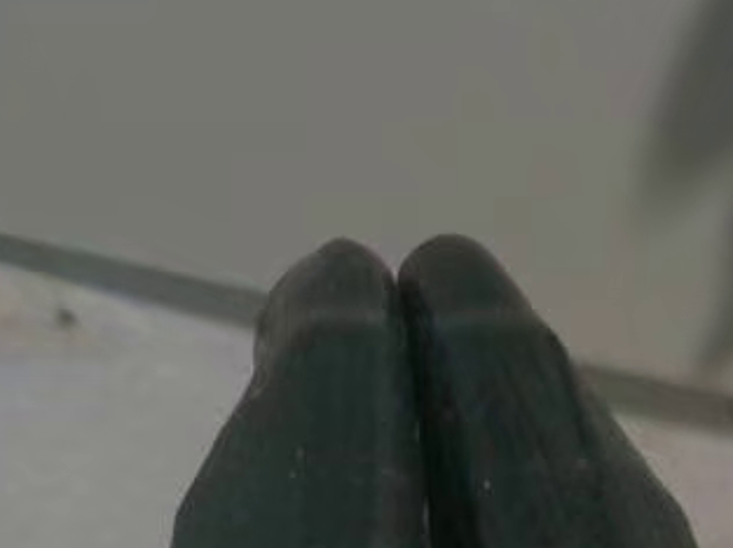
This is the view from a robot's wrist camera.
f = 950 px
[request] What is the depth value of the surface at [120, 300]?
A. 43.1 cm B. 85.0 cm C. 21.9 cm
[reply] C
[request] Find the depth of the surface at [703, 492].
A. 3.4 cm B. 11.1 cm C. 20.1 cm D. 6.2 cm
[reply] C
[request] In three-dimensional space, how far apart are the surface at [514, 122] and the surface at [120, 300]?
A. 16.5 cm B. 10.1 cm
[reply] B
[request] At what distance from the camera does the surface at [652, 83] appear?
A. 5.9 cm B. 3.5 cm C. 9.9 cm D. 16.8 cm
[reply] D
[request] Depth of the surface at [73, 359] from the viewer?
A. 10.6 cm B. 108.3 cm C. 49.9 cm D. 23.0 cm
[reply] D
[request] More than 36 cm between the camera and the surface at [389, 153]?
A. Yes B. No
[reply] B
